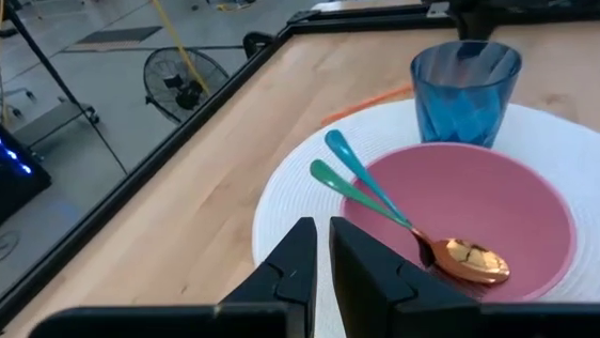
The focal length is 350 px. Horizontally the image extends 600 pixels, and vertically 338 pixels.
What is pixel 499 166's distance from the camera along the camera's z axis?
27.1 cm

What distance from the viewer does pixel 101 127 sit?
270.8 centimetres

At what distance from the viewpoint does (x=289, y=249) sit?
0.08 meters

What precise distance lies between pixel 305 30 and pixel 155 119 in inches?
85.27

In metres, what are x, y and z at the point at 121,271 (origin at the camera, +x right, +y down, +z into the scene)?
(-0.194, 0.110, 0.364)

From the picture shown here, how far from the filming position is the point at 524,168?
256 mm

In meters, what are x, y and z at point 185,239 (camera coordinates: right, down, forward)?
(-0.128, 0.078, 0.379)

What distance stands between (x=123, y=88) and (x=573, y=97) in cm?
351.4

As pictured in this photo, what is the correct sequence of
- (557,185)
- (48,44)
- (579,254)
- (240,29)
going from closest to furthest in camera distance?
1. (579,254)
2. (557,185)
3. (240,29)
4. (48,44)

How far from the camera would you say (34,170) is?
7.413ft

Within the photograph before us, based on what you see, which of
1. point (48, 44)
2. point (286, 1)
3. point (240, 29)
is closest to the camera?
point (240, 29)

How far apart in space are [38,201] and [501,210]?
2.64 m

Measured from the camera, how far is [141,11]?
513.0 cm

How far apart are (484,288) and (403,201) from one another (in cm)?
8.9

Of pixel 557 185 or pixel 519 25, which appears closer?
pixel 557 185

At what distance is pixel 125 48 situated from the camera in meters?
4.11

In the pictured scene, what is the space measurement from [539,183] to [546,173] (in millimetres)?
115

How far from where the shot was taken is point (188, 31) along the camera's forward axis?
397.6 centimetres

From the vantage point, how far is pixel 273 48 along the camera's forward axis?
70.8 centimetres

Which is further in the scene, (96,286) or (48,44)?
(48,44)

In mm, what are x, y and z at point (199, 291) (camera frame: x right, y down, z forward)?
(-97, 117, 325)

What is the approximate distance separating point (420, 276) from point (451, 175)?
25.1cm

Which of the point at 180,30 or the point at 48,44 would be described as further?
the point at 48,44
